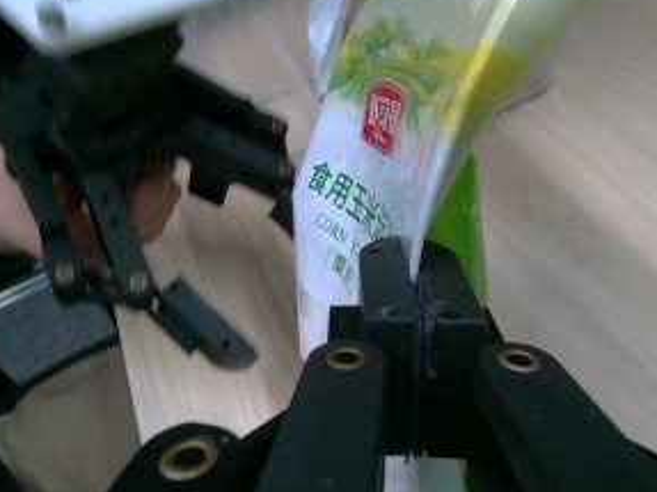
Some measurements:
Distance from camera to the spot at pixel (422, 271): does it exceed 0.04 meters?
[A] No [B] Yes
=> [B] Yes
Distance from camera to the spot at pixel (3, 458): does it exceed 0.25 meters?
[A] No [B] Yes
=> [B] Yes
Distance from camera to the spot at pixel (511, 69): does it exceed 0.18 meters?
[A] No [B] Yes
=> [A] No
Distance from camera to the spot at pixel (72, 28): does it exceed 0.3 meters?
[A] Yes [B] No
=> [B] No
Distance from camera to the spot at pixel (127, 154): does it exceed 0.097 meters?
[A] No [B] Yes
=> [B] Yes
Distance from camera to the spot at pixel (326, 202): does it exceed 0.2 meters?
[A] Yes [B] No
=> [B] No
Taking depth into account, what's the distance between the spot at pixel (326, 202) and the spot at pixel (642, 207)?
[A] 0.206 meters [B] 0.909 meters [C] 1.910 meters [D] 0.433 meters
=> [A] 0.206 meters
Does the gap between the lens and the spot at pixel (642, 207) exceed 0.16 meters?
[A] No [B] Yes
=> [B] Yes
